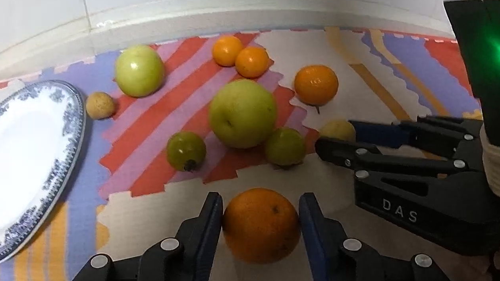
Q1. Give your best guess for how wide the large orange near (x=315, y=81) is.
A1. 4.0 cm, roughly.

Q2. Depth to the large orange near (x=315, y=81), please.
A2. Roughly 20.4 cm from the viewpoint.

